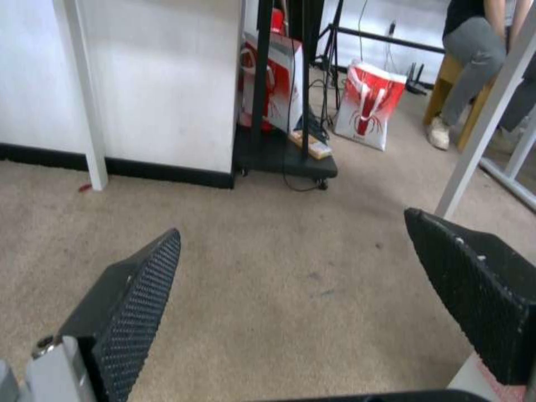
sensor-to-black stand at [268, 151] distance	1.08 metres.
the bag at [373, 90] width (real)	0.26 metres.
